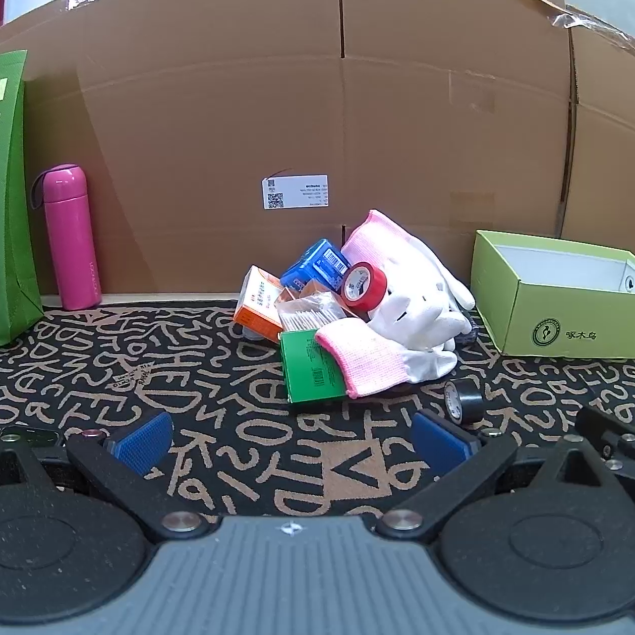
Question: To tow the black tape roll at (462, 400) farther from the red tape roll at (364, 286), which way should the robot drag it, left or right? Format: JSON
Answer: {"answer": "right"}

Question: Which of the black tape roll at (462, 400) or the pink bottle at (69, 236) has the larger y coordinate if y increases upward in the image? Format: JSON
Answer: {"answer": "the pink bottle"}

Question: Which way does the black tape roll at (462, 400) travel if it's shoved outward, away from the photo's middle, left or right? Format: JSON
Answer: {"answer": "right"}

